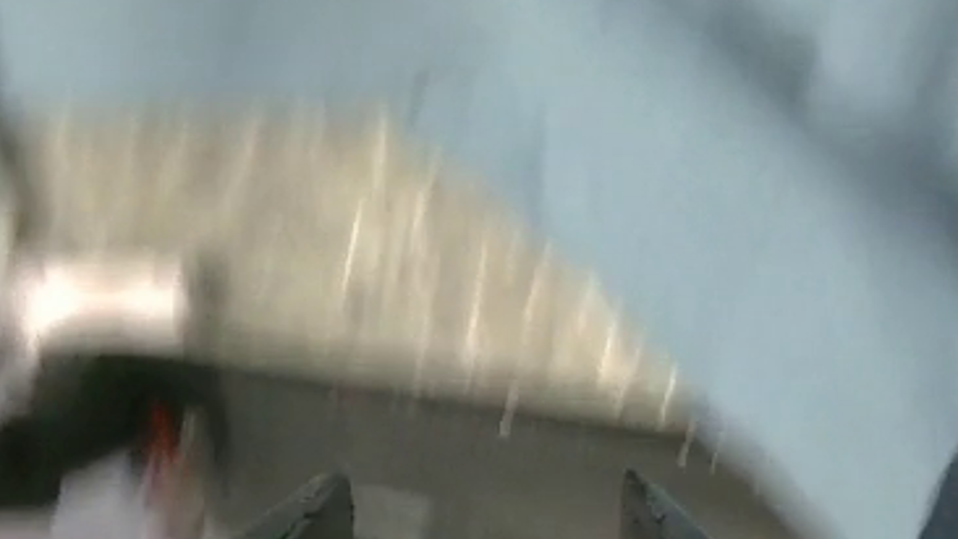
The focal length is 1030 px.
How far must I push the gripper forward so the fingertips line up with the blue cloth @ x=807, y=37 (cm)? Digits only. 14.9
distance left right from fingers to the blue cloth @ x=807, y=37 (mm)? 77 to the right
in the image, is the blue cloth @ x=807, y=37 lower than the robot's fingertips no
